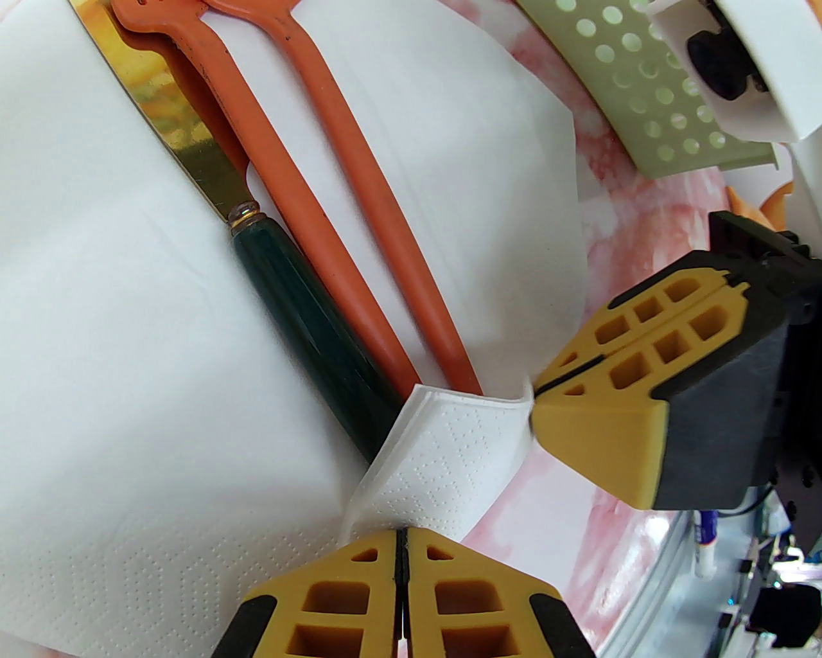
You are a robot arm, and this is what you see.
For the white paper napkin at (115, 360) to come early in a sideways sweep across the picture, which side should the sweep start on, left or right?
1: left
2: right
Answer: 1
Suppose the wrist-camera picture is spun 180 degrees. Of the knife at (309, 327) or the utensils at (379, 205), which ends up closer to the image's bottom?
1: the knife
2: the utensils
Answer: 2
Between the white paper napkin at (115, 360) and the image centre, which has the smaller pixel x-coordinate, the centre or the object?
1: the centre
2: the object
Answer: 2
